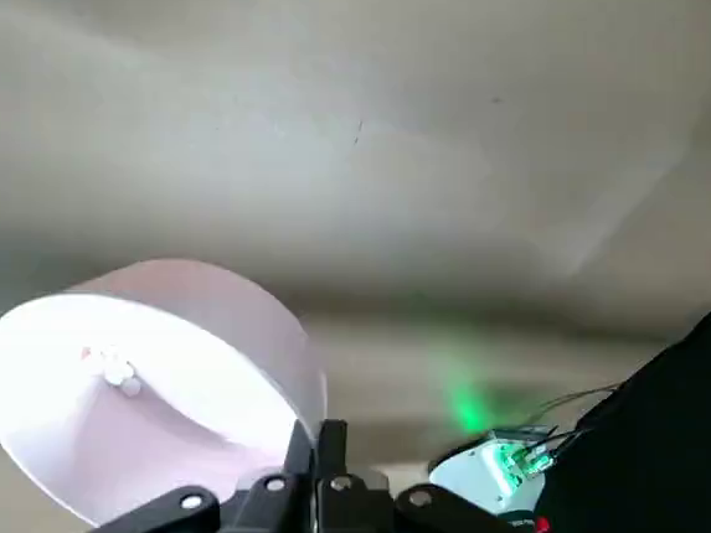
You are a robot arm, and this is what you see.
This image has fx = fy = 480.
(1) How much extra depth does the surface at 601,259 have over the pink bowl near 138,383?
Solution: ~33.5 cm
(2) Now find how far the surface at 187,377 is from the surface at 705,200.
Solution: ~54.6 cm
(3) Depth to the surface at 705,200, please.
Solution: ~50.4 cm
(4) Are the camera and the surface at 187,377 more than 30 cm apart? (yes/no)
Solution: No
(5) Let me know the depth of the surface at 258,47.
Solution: ~28.8 cm
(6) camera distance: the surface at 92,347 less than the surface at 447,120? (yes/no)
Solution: Yes
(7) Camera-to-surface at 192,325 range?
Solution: ~11.9 cm
